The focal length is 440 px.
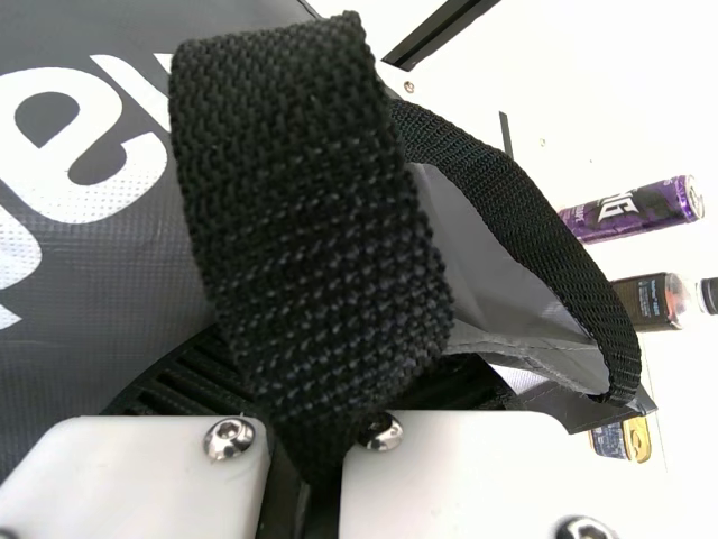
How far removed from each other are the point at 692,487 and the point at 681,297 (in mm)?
338

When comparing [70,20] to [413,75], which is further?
[413,75]

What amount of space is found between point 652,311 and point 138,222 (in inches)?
19.73

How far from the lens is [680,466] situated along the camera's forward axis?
0.62 metres

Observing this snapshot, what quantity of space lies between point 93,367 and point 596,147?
716 mm

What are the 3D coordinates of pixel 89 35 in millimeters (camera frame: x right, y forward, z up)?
(-171, 275, 144)

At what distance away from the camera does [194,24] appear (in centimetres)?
32.0

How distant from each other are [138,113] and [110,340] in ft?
0.48

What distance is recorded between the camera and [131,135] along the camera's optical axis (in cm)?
27.8

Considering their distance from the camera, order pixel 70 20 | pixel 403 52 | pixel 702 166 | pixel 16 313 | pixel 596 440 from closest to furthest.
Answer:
pixel 16 313 → pixel 70 20 → pixel 403 52 → pixel 596 440 → pixel 702 166

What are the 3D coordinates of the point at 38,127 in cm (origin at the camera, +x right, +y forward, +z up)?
(-18.4, 24.9, 7.8)

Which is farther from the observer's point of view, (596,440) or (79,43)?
(596,440)

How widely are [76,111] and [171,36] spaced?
0.09 m

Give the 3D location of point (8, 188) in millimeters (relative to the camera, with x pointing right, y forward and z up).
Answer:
(-191, 236, 41)

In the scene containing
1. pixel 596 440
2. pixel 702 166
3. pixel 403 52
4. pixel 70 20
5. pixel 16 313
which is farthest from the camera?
pixel 702 166

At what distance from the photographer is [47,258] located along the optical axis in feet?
0.79

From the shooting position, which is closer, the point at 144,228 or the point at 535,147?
the point at 144,228

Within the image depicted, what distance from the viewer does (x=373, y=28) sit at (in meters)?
0.40

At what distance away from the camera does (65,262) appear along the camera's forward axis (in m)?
0.25

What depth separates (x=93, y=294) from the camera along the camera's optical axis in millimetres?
252

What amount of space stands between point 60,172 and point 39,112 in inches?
1.44

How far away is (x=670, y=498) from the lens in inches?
23.77

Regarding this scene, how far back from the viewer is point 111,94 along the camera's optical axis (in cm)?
27.5
